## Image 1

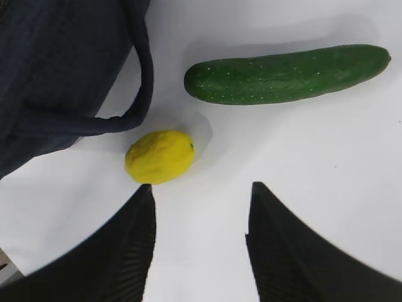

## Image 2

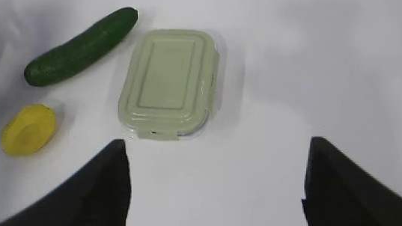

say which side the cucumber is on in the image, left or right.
left

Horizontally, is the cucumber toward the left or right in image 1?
right

